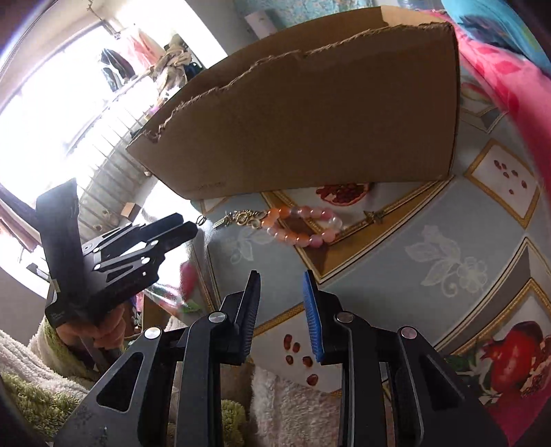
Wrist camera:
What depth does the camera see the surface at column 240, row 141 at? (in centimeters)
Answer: ~14.4 centimeters
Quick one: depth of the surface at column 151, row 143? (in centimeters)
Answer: ~16.4 centimeters
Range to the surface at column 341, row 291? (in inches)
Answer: ~4.8 inches
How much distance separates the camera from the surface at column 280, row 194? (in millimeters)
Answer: ~190 millimeters
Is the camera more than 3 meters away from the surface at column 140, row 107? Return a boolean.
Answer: false
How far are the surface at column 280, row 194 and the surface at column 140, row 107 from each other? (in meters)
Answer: ~2.793 meters
